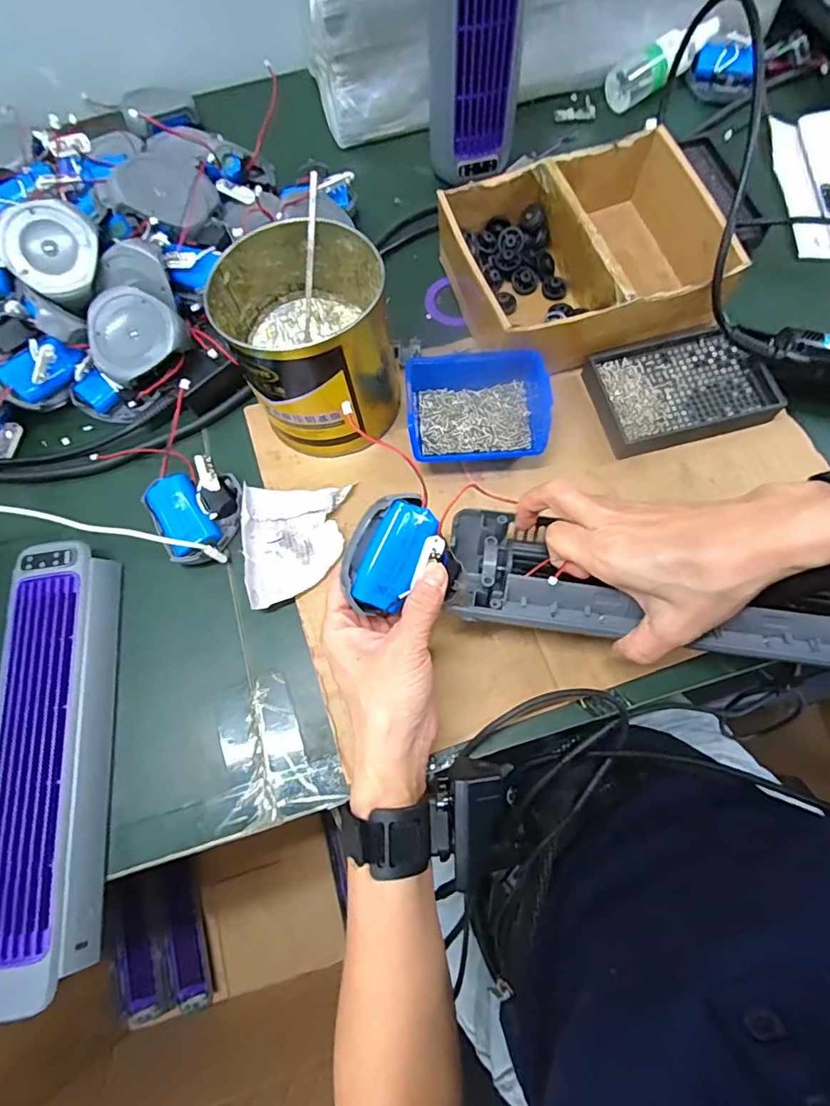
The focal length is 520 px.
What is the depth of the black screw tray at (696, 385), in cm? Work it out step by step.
Opposite edges: (596, 410), (766, 368)
True size ≈ 14.9 cm
Size in the image = sqrt((766 - 596)^2 + (410 - 368)^2) = 175 px
Distance from the camera = focal length * true size / size in the image = 520 * 14.9 / 175 = 44.3 cm
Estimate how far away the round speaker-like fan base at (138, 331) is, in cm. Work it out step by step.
Opposite edges: (93, 363), (175, 310)
True size ≈ 8.3 cm
Size in the image = sqrt((175 - 93)^2 + (363 - 310)^2) = 98 px
Distance from the camera = focal length * true size / size in the image = 520 * 8.3 / 98 = 44.0 cm
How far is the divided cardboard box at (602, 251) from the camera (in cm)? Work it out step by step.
Opposite edges: (453, 294), (721, 212)
True size ≈ 24.4 cm
Size in the image = sqrt((721 - 453)^2 + (294 - 212)^2) = 280 px
Distance from the camera = focal length * true size / size in the image = 520 * 24.4 / 280 = 45.3 cm
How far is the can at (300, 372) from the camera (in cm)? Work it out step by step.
Opposite edges: (302, 218), (302, 453)
True size ≈ 18.1 cm
Size in the image = 453 - 218 = 235 px
Distance from the camera = focal length * true size / size in the image = 520 * 18.1 / 235 = 40.1 cm
